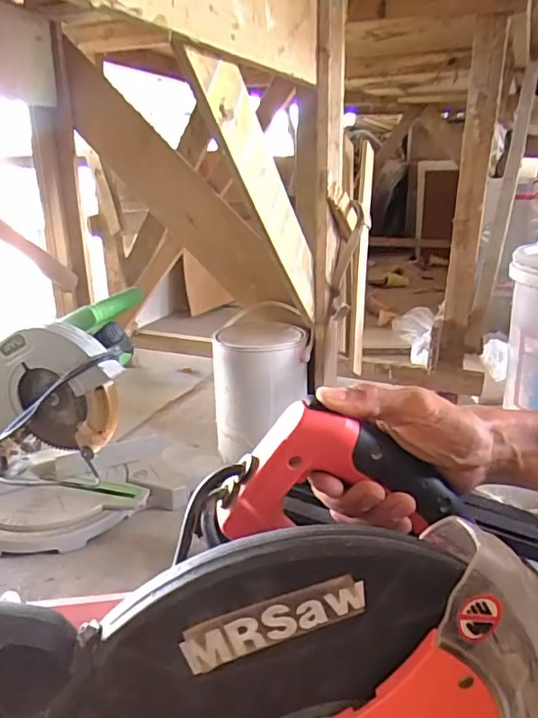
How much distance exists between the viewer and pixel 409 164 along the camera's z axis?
2.544 m

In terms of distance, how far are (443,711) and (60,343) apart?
0.657 m

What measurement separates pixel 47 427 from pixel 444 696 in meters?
0.708

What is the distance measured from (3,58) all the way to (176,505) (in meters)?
0.811

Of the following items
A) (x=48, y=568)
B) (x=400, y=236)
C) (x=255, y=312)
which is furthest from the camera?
(x=400, y=236)

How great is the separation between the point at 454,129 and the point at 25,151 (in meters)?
1.948

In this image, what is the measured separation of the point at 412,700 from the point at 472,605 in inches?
2.16

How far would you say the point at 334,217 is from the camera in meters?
0.898

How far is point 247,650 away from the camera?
25.8 centimetres

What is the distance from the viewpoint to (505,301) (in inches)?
59.40

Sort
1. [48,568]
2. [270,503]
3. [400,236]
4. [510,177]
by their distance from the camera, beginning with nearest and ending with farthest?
1. [270,503]
2. [48,568]
3. [510,177]
4. [400,236]

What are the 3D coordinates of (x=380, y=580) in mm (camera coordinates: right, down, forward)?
(53, 105, 258)

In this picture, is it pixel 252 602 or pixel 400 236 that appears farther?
pixel 400 236

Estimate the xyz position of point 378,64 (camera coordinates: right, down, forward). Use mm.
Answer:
(278, -749, 1390)

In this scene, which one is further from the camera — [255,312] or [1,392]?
[255,312]

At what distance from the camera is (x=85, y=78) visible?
1.047 metres

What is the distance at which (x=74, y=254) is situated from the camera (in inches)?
47.11

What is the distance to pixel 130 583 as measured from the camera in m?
0.738

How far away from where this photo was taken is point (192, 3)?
1.813 ft

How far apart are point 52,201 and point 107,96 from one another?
235 mm

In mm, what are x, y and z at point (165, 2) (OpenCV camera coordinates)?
(-91, -316, 484)

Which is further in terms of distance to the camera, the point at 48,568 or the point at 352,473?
the point at 48,568

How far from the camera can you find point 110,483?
0.859m
